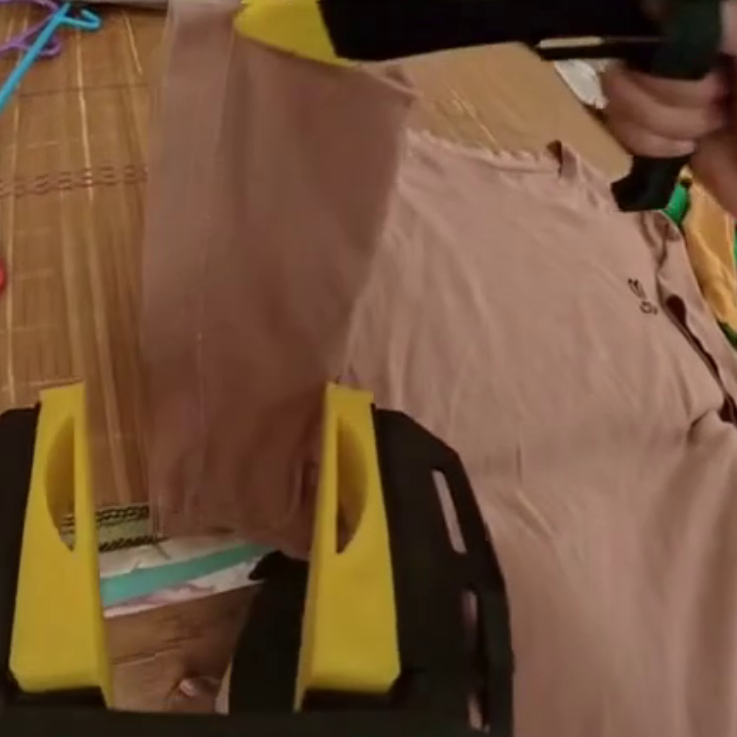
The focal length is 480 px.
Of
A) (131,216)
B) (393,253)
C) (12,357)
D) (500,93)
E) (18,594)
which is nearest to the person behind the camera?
(18,594)

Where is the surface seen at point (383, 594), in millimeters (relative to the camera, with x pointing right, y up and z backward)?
(4, -36, -75)

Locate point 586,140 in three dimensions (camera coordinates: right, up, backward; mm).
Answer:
(270, 261, -529)

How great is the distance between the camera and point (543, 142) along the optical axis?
44.3 centimetres

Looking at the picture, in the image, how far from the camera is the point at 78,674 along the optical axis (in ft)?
0.165

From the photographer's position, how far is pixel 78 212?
0.602 feet

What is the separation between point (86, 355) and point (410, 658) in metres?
0.153

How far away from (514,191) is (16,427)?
0.351 m

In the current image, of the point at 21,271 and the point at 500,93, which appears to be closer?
the point at 21,271

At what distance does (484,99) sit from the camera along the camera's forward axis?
0.433 meters

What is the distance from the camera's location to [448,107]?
38.2 centimetres

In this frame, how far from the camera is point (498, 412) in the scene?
232mm

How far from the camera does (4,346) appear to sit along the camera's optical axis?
145 mm

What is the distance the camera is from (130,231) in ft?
0.630

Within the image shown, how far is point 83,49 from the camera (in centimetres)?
23.9

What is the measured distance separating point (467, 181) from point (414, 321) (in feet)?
0.475

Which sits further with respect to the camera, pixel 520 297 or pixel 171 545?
pixel 520 297

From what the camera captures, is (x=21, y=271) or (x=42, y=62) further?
(x=42, y=62)

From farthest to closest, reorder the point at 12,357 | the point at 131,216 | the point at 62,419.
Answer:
1. the point at 131,216
2. the point at 12,357
3. the point at 62,419

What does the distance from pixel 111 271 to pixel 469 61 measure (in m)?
0.483

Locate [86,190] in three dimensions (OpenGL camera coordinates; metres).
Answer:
(-0.126, 0.086, -0.191)

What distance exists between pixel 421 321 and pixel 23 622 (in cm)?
20.5

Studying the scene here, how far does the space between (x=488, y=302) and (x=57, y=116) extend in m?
0.254
